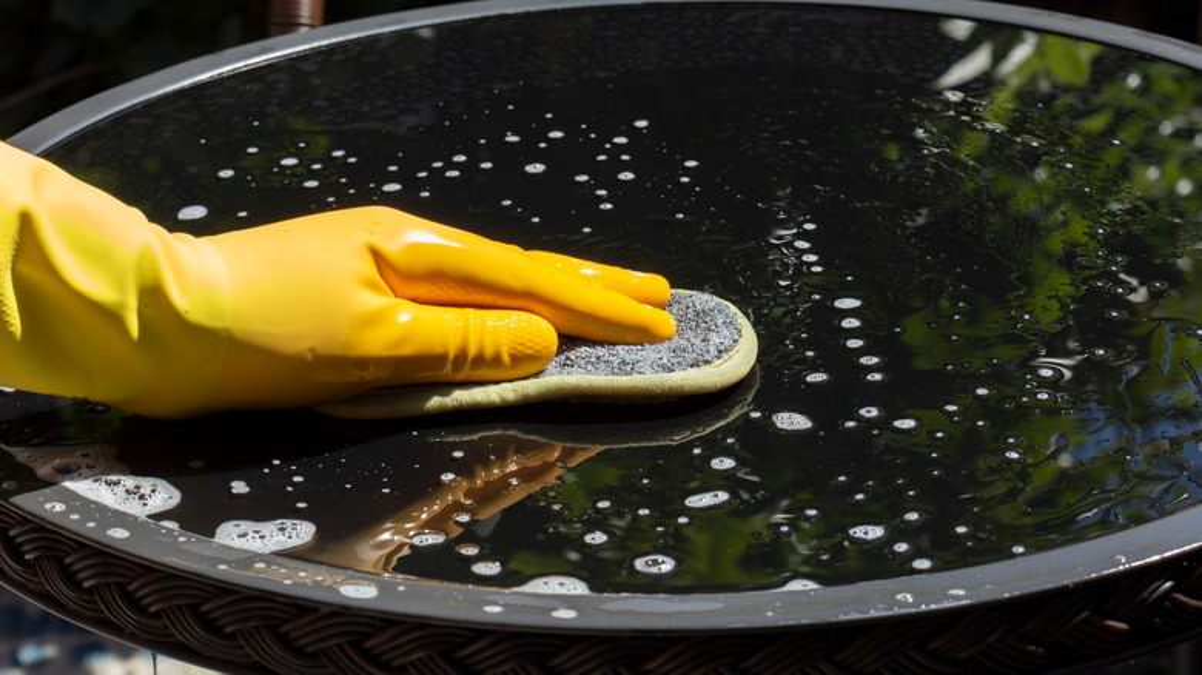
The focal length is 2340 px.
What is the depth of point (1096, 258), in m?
0.804
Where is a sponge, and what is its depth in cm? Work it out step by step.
Pixel: (595, 370)
Edges: (321, 410), (755, 339)
Size in pixels = √((755 − 321)² + (410 − 339)²) = 440 px
True size ≈ 13.5 cm
Depth = focal length × true size / size in pixels = 2340 × 13.5 / 440 = 71.8 cm
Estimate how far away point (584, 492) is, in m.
0.670
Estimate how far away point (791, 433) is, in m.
0.698
